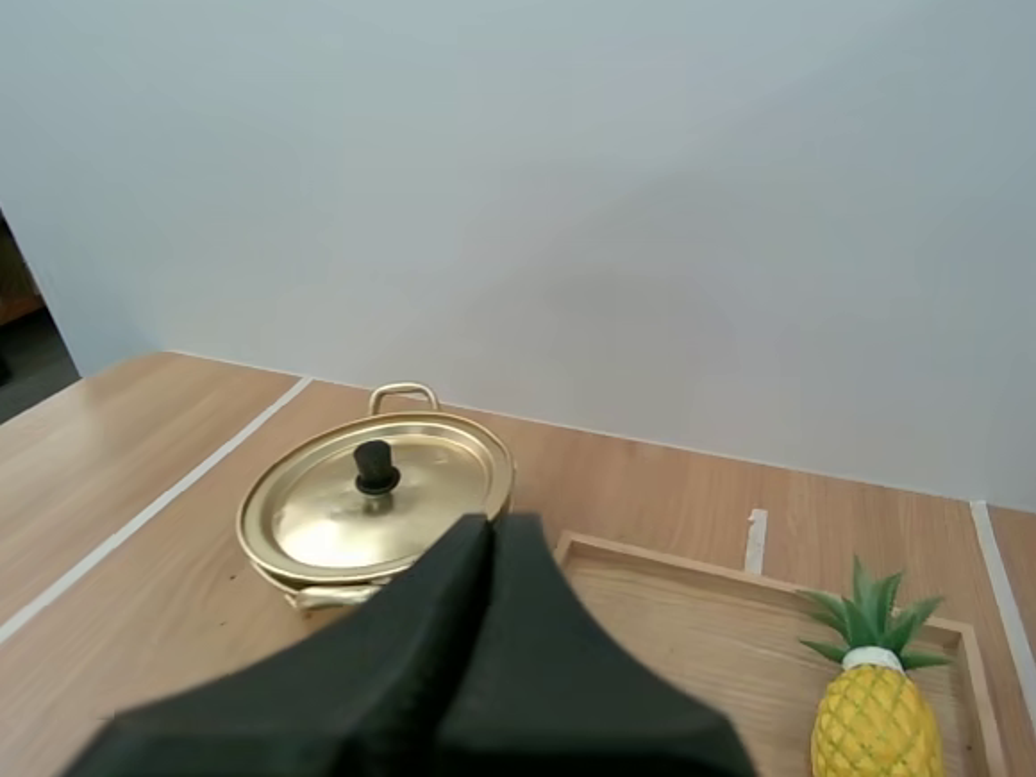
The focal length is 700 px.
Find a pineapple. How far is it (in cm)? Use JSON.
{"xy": [876, 727], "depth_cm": 31.1}
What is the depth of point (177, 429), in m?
0.618
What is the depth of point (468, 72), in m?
0.489
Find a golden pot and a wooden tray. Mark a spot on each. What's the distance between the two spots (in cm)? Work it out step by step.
Golden pot: pixel (343, 513), depth ≈ 41.6 cm
Wooden tray: pixel (717, 629), depth ≈ 42.6 cm
Difference in the image plane ≈ 23.9 cm
Depth difference = 42.6 - 41.6 = 1.0 cm
Distance = √(difference in the image plane² + depth difference²) = √(23.9² + 1.0²) = 23.9 cm
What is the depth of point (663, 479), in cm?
56.5
